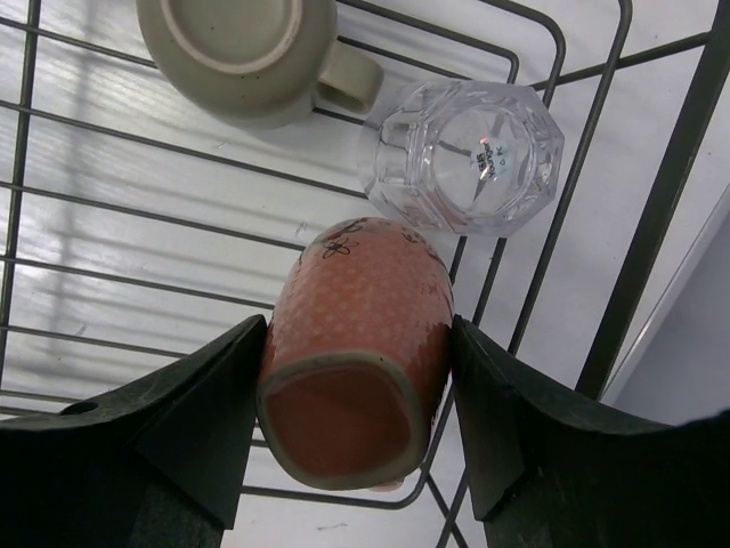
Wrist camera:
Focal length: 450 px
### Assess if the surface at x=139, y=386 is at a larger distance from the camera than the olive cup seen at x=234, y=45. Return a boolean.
false

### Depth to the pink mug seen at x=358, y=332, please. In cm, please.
11.5 cm

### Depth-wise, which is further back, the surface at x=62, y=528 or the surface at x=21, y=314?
the surface at x=21, y=314

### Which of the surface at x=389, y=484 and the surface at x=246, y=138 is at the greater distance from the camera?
the surface at x=246, y=138

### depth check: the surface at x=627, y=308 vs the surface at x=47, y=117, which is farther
the surface at x=47, y=117

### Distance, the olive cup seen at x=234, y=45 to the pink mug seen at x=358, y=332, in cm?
9.2 cm

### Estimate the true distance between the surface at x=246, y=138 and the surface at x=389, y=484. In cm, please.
16.1 cm

